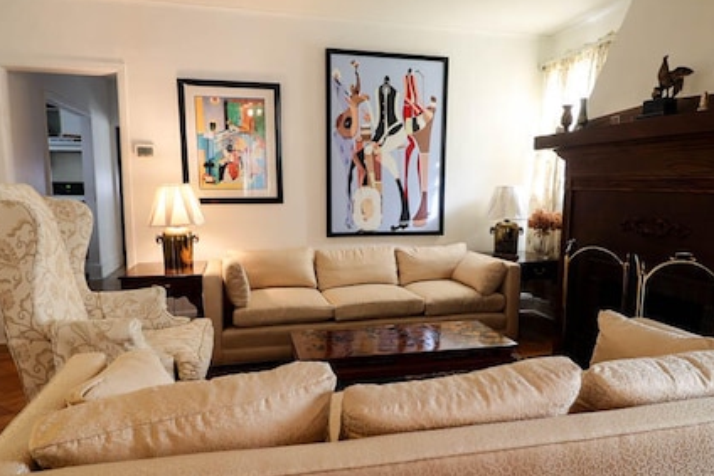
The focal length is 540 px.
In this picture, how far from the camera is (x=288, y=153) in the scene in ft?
14.3

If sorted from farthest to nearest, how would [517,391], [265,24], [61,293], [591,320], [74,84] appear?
[74,84] > [265,24] > [591,320] > [61,293] > [517,391]

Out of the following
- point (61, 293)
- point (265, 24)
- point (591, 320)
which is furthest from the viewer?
point (265, 24)

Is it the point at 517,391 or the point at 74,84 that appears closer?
the point at 517,391

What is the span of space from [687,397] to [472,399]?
1.88 feet

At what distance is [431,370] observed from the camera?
105 inches

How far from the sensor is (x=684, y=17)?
3013mm

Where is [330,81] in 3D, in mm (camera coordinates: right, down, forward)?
(-201, -1212, 4355)

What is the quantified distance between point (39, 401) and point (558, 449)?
121cm

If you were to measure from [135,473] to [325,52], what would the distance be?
3.88 metres

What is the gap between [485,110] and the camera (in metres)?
4.74

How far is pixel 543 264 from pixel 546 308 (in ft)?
2.05

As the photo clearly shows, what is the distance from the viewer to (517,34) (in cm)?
473

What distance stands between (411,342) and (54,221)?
6.16 feet

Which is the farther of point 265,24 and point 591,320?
point 265,24

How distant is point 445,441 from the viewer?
1.07m

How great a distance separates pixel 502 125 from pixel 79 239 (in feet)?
11.4

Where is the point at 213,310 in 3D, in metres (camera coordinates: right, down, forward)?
(-0.91, 0.47, 3.40)

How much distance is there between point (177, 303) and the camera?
14.5 ft

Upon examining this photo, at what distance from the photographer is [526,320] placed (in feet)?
15.1

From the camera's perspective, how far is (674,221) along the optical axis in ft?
9.27

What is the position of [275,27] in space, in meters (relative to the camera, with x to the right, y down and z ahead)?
(-0.61, -1.58, 4.26)

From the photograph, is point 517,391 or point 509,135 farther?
point 509,135
